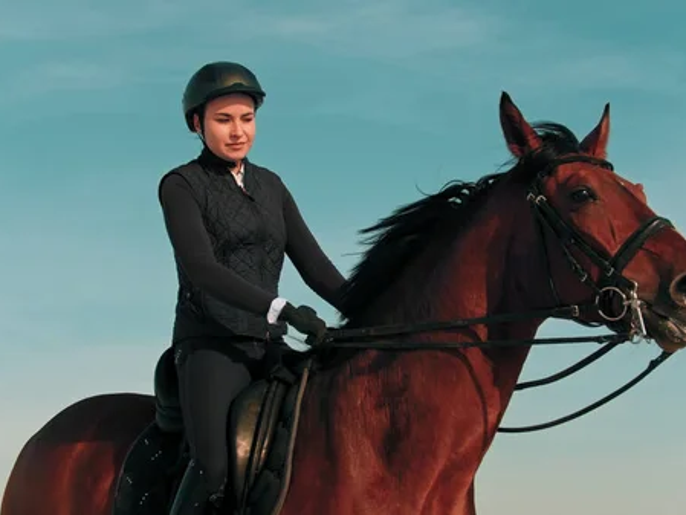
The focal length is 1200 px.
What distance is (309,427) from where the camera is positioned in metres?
6.93

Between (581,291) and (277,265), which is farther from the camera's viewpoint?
(277,265)

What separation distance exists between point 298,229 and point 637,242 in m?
2.60

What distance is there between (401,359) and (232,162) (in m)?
1.78

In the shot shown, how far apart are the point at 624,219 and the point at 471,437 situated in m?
1.46

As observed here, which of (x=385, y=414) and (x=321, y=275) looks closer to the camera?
(x=385, y=414)

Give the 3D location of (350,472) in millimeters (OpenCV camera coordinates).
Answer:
(42, 1193, 6637)

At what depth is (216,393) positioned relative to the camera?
7.09 m

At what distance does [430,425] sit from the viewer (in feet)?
21.9

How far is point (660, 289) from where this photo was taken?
6238 mm

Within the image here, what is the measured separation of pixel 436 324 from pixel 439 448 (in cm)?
70

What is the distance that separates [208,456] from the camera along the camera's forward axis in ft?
22.8

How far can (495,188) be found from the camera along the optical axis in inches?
279

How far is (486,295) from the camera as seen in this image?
6841 millimetres

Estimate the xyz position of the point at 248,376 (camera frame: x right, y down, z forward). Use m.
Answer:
(-0.58, 0.73, 7.32)

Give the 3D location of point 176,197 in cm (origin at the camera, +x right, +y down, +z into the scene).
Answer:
(-102, -36, 731)

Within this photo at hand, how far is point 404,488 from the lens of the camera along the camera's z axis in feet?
21.6

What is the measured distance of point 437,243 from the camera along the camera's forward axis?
7150mm

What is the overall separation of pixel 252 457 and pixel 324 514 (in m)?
0.60

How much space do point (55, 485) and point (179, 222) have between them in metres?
2.68
